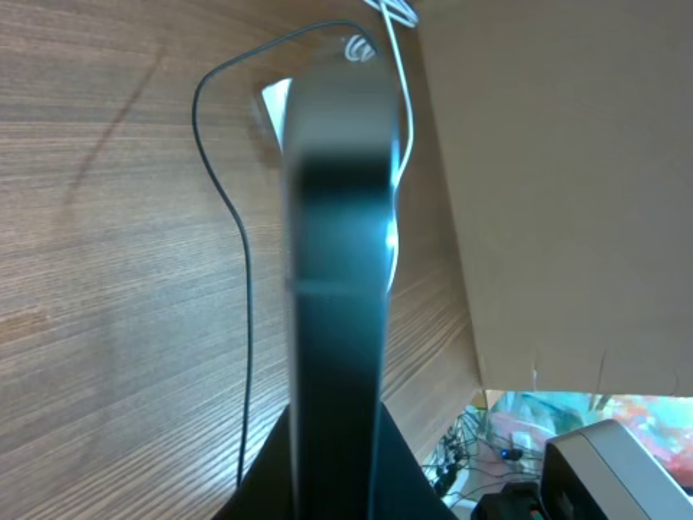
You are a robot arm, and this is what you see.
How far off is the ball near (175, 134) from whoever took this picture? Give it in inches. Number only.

No ball in this image

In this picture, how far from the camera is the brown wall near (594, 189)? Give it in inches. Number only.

31.2

